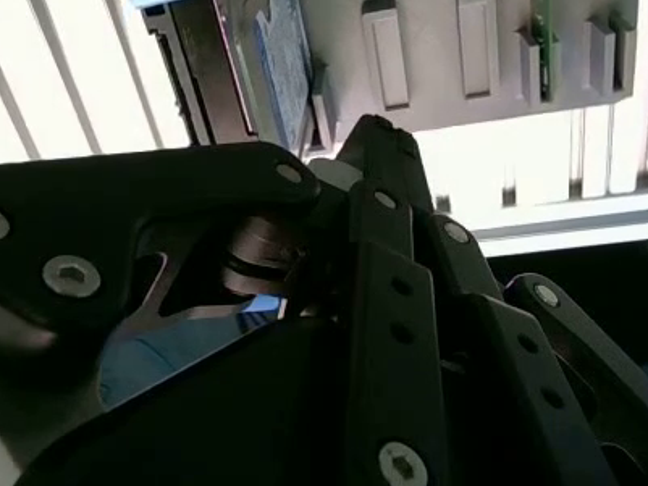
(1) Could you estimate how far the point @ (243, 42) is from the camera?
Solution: Looking through the camera, the point @ (243, 42) is about 19.3 cm away.
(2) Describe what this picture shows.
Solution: A black robotic hand with jointed fingers reaches towards a grey slotted plastic piece and some flat, board-like items over a bright white ridged surface.
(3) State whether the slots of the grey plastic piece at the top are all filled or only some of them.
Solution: Only some are filled.
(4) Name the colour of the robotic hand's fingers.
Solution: The robotic hand's fingers are black.
